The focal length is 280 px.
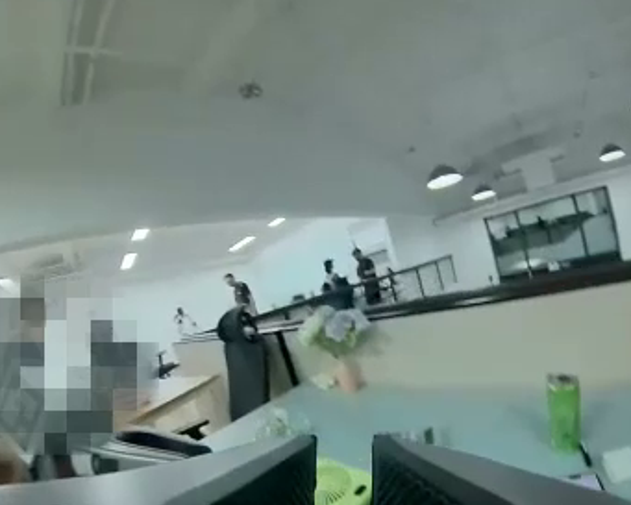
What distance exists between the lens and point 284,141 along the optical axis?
3.601 m

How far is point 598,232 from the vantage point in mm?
4221

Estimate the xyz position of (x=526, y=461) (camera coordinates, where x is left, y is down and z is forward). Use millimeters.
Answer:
(-368, 357, 317)

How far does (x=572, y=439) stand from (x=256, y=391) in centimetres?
109.4

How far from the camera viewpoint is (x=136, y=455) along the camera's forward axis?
16.2 cm

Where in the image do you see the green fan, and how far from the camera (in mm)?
[341, 492], 376 mm

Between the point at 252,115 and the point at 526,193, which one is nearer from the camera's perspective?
the point at 252,115

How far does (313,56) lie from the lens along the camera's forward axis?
8.910 ft

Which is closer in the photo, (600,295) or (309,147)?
(600,295)

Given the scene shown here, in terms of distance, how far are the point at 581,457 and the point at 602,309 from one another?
1.098 ft

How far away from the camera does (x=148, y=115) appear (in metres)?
2.567

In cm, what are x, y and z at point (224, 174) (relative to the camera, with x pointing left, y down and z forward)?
(100.4, -87.2, 306.4)

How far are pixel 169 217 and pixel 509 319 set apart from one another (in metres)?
2.857

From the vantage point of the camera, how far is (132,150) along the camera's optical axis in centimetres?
244.4

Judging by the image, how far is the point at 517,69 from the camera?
292.7 cm

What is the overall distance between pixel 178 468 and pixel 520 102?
5.396 m

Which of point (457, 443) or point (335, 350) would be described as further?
point (335, 350)

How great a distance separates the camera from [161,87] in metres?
2.587
